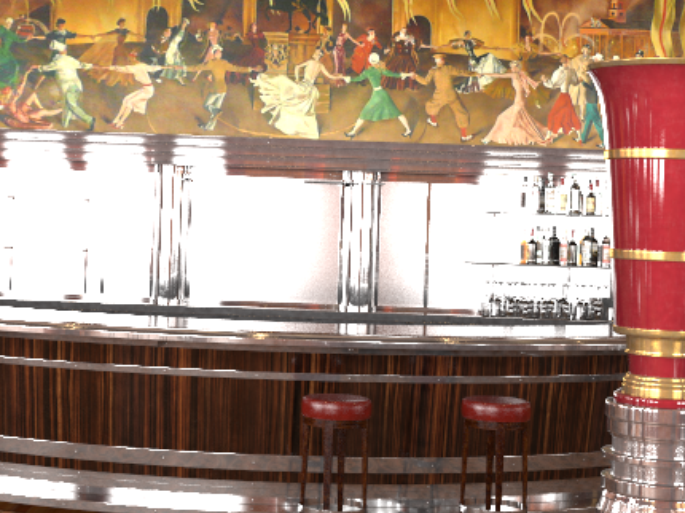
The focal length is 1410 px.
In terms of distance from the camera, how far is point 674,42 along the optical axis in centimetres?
1055

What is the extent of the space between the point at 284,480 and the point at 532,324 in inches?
128

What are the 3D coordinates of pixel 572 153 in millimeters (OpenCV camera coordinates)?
(1685, -759, 10495)

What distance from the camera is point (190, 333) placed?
7.31 meters

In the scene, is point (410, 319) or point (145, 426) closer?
point (145, 426)

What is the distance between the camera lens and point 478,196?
10723mm

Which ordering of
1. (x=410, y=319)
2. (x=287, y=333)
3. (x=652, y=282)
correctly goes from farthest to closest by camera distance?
(x=410, y=319) → (x=287, y=333) → (x=652, y=282)

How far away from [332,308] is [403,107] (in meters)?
1.58

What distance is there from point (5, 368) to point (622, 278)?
16.9 ft

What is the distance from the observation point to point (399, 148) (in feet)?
34.2

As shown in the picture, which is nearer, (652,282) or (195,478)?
(652,282)

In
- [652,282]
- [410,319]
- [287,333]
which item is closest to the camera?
[652,282]

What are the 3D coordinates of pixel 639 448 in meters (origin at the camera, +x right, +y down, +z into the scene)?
(0.66, 0.43, 3.24)

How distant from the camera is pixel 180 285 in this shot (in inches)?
412

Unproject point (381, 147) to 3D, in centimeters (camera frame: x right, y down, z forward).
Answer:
(28, -81, 1043)

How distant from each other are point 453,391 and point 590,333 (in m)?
0.94

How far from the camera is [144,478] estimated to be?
25.1 ft

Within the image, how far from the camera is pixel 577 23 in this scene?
1051 cm

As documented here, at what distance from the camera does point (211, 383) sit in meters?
7.53

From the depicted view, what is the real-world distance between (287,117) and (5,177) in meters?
2.19

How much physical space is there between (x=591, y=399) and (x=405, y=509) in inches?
50.2

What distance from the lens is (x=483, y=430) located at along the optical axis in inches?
309

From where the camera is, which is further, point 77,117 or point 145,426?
point 77,117
